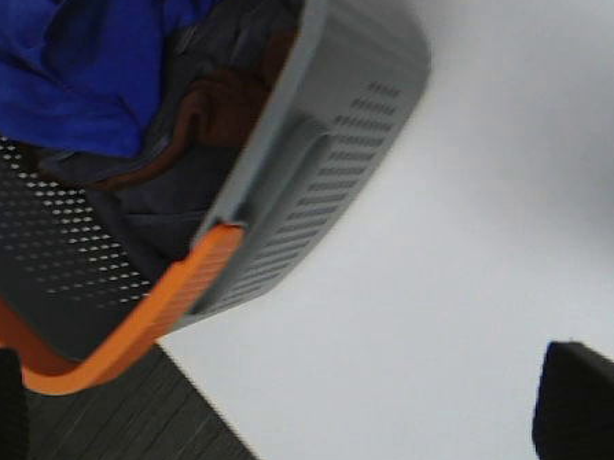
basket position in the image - (x=311, y=150)
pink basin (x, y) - no pink basin visible
